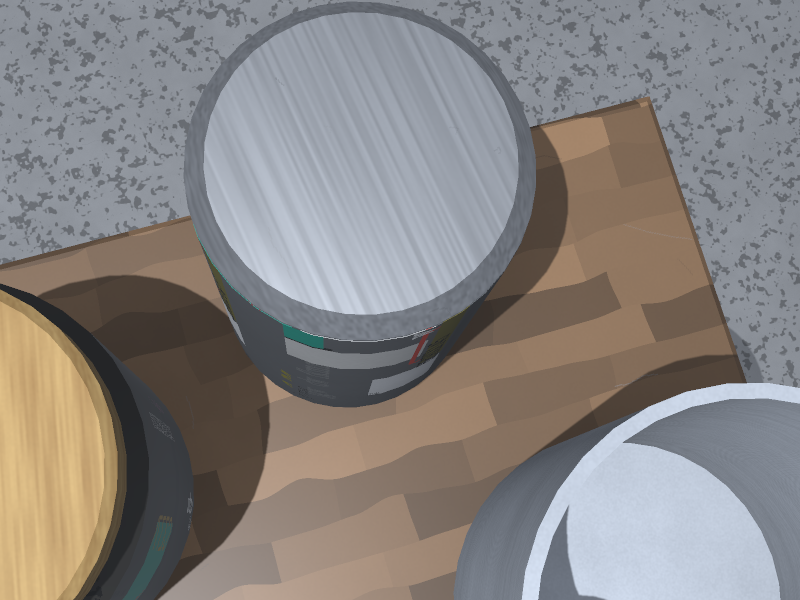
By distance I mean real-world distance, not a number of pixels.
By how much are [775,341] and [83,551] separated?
3.827 ft

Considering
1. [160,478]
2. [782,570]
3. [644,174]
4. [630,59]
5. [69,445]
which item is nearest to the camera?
[69,445]

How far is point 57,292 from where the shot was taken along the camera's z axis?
0.34 meters

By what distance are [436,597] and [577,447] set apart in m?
0.10

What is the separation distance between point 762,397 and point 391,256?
0.08 meters

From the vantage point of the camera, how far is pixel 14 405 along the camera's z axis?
22.1 cm

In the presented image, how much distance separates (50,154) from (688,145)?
2.214ft

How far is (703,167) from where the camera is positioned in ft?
4.35

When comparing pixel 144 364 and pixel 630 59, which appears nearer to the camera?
pixel 144 364

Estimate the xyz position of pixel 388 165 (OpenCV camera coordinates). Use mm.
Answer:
(-2, -25, 227)

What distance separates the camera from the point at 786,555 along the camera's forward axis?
0.33m

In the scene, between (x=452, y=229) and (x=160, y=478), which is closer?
(x=452, y=229)

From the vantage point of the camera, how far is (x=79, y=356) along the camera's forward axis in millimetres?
225

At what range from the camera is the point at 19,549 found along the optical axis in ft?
0.71

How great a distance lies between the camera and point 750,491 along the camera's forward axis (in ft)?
1.07

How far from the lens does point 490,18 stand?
52.84 inches

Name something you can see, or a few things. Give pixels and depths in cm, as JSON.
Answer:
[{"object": "can", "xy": [357, 195], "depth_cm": 22.5}]

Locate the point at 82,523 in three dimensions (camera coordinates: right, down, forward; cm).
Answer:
(-5.6, 3.9, 21.7)
